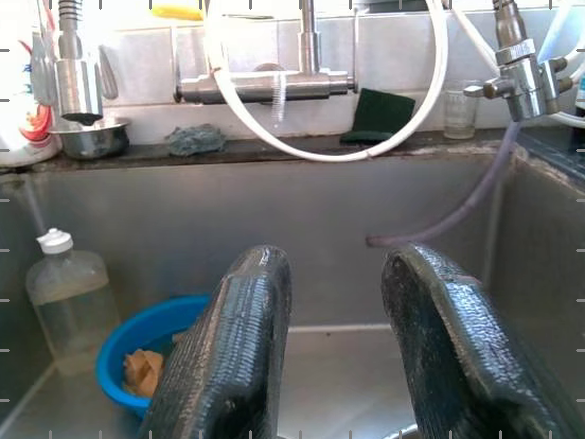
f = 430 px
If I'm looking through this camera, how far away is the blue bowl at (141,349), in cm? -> The depth is 48.7 centimetres.
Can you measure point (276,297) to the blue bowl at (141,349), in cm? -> It's about 46.6 centimetres.
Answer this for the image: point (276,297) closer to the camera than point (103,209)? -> Yes
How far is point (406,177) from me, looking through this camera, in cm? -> I'd estimate 44.8 centimetres.
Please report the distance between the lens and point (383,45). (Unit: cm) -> Looks like 45.8 centimetres.
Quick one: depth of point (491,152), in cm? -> Depth: 43.3 centimetres.
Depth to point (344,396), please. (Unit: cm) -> Maybe 44.9 centimetres.
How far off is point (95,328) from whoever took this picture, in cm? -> Approximately 49.8 centimetres.
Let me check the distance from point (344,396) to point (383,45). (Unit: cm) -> They're about 38.0 centimetres apart.
